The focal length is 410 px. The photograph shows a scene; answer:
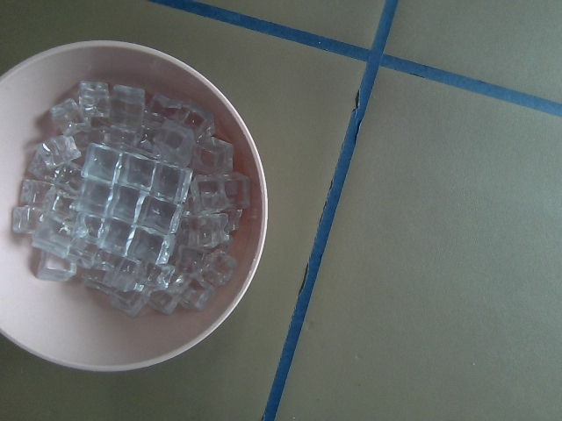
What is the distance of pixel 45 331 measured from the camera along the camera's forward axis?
27.2 cm

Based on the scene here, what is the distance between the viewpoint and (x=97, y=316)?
30.0 centimetres

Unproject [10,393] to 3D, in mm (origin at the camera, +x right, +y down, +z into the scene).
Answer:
(-234, 159, 348)

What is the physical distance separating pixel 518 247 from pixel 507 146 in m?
0.083

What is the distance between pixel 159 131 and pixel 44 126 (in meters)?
0.085

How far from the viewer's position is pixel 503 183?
33.2cm

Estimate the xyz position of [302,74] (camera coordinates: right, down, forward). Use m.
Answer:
(0.017, -0.111, 0.333)

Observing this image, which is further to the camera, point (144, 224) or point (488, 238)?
point (488, 238)

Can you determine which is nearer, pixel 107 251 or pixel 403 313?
pixel 107 251

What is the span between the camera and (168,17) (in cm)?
33.5

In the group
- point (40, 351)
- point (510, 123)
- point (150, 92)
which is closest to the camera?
point (40, 351)

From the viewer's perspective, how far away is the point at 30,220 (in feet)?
0.970

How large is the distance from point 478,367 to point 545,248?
0.370ft

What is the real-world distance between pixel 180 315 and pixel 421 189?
21.4cm

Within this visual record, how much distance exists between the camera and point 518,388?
0.338 metres

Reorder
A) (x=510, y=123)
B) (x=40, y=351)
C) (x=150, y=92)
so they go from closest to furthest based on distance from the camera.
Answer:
(x=40, y=351) → (x=150, y=92) → (x=510, y=123)

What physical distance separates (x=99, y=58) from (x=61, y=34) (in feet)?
0.386

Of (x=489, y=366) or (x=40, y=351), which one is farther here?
(x=489, y=366)

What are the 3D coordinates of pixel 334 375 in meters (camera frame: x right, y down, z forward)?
(0.044, 0.140, 0.341)

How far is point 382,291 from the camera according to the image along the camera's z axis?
0.338 meters

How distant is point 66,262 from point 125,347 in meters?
0.079

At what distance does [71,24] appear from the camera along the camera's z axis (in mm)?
338

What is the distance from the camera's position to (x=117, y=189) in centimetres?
28.6
